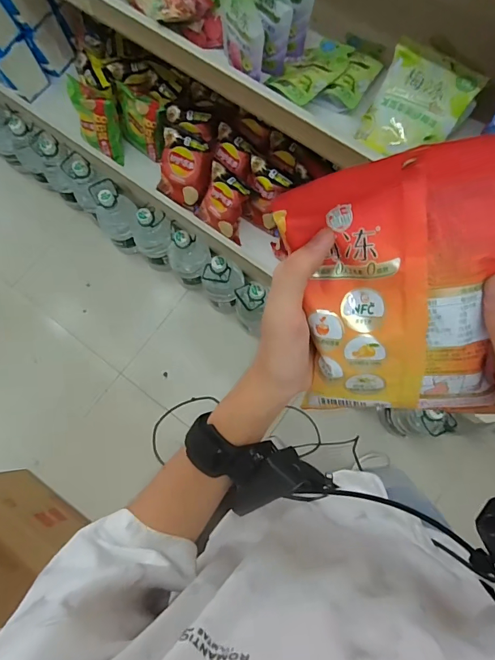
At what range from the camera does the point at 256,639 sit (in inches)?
9.44

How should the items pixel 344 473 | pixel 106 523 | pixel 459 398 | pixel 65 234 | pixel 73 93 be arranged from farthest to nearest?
pixel 65 234 → pixel 73 93 → pixel 344 473 → pixel 106 523 → pixel 459 398

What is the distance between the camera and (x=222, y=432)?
32.4 cm

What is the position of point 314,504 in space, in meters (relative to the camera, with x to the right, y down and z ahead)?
(0.074, 0.191, 0.457)

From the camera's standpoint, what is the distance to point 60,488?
1.506 m

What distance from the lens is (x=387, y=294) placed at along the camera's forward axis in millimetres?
270

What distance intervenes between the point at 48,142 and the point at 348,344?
1598 millimetres

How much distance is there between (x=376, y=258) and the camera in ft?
0.870

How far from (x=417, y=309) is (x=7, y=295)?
1.752 m

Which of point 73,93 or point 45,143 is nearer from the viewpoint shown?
point 73,93

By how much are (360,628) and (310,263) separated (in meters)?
0.231

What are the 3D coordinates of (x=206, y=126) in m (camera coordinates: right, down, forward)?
(-0.109, -0.539, 1.104)

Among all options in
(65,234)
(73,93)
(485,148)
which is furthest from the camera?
(65,234)

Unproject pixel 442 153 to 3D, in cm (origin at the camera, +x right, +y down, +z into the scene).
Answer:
(11.4, -10.3, 24.3)

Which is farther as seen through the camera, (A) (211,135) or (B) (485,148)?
(A) (211,135)

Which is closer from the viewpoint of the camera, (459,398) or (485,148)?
(485,148)

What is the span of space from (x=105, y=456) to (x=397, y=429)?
1.057 metres

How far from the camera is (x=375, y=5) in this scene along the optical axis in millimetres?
936

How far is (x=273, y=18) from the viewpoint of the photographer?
751 millimetres

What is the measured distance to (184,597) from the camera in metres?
0.302

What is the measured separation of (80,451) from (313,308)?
1.506 meters

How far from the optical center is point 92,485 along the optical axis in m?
1.528

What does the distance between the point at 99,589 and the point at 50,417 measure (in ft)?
4.906
